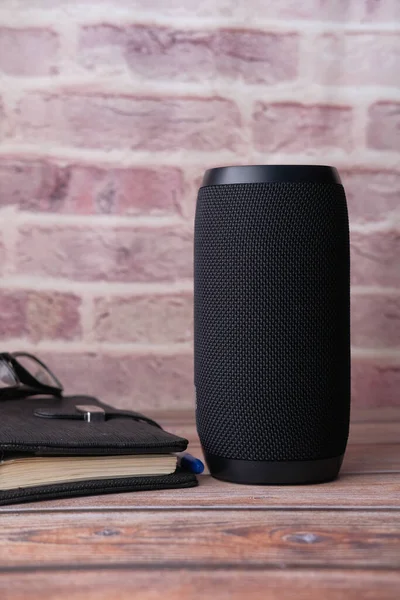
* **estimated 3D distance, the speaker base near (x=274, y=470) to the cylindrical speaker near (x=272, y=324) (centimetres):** 7.4
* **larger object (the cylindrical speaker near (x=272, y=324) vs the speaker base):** cylindrical speaker
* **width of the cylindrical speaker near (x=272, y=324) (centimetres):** 7.5
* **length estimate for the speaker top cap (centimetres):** 6.6
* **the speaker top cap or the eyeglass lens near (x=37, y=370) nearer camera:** speaker top cap
